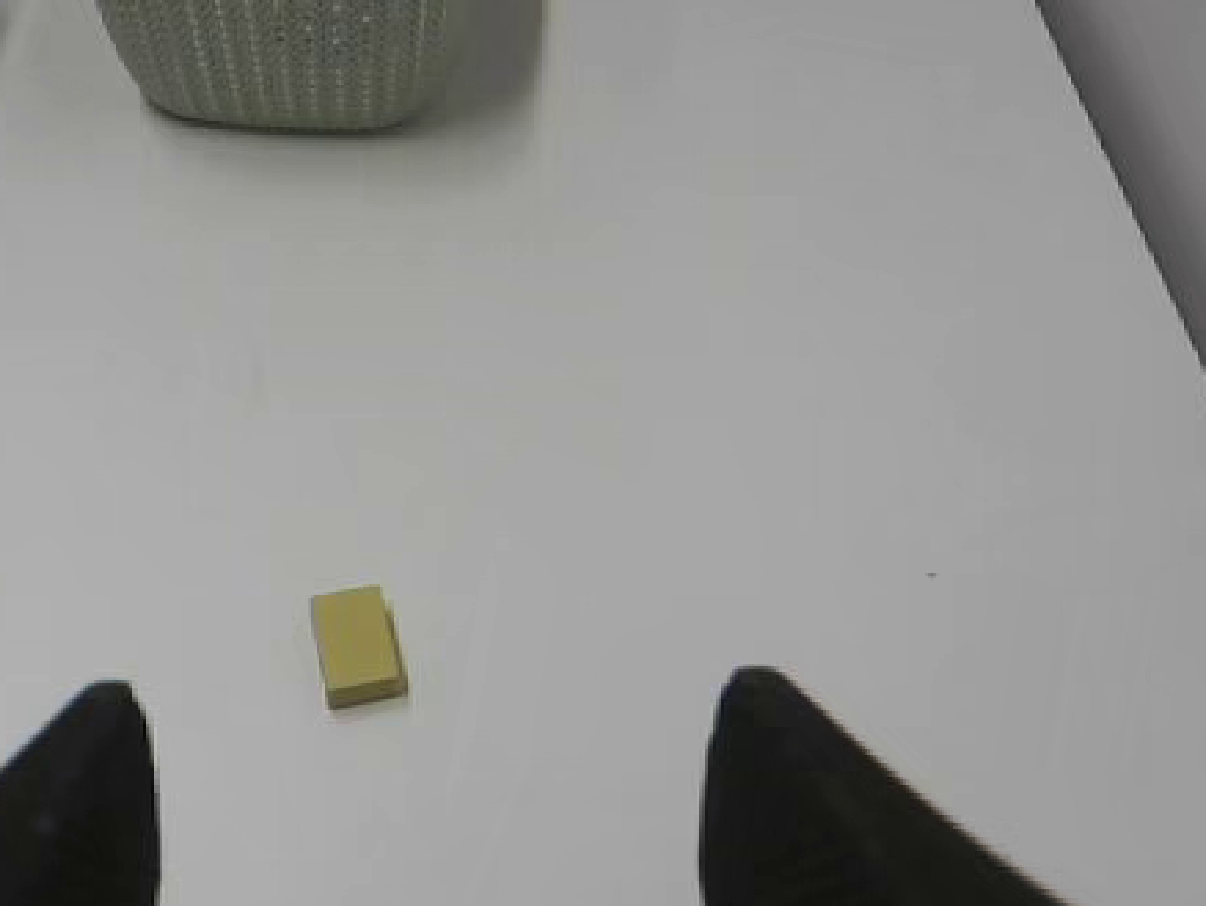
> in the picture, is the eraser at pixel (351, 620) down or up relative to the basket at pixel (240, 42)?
down
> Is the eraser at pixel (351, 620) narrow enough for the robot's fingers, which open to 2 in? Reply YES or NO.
YES
